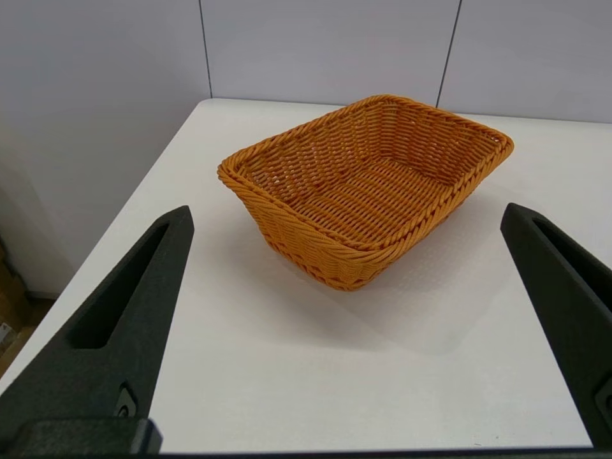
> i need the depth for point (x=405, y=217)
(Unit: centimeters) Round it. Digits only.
48
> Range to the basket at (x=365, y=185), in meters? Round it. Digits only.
0.53
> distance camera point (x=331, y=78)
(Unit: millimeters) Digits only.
715
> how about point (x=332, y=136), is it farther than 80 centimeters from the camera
nope
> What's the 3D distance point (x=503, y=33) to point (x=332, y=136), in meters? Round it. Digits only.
0.38
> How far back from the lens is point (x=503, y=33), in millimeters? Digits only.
649
